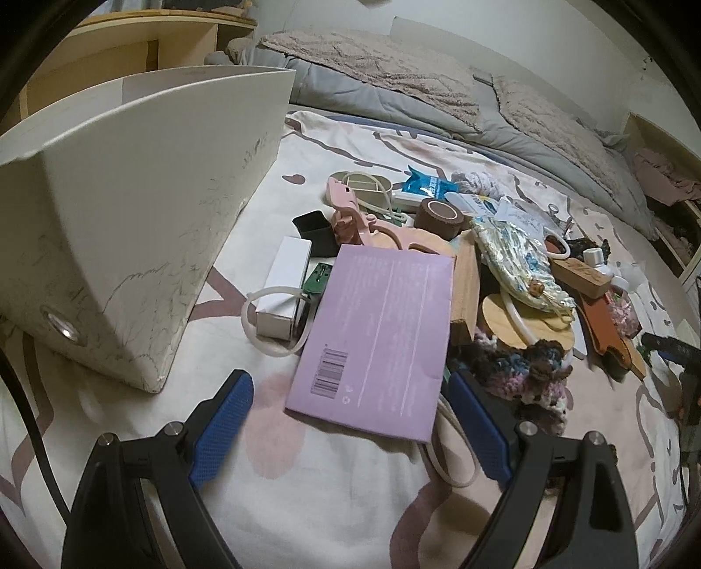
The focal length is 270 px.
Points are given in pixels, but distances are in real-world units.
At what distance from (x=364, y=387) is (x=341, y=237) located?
0.113m

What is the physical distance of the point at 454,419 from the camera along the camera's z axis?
0.118 meters

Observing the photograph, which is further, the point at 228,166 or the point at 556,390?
the point at 228,166

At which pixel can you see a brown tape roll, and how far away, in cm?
[440,216], 21.6 cm

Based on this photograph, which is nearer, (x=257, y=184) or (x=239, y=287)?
(x=239, y=287)

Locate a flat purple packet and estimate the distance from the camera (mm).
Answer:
(376, 324), 123 mm

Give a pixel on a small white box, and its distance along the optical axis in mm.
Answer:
(285, 280), 139 mm

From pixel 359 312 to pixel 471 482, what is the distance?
0.102 meters

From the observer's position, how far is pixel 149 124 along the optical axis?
0.049 meters

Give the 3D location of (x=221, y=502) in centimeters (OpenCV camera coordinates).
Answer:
(-5.0, 8.0, 7.5)

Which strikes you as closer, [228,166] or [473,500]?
[473,500]

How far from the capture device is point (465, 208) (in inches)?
9.95

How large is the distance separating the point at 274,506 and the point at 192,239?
0.416 ft

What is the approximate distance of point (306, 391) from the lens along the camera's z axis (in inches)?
4.45

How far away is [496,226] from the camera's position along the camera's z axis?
16.8 centimetres

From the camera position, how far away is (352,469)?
0.319 feet

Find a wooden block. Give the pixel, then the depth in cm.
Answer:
(465, 285), 14.2 cm

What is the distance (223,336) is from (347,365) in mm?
67

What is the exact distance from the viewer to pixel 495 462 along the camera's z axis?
0.064 meters

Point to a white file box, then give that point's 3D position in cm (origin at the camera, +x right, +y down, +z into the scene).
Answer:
(131, 228), at (-6.6, -2.2, 6.0)

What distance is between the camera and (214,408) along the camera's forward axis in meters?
0.081

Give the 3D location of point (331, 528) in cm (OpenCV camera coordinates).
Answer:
(-0.6, 9.0, 7.8)
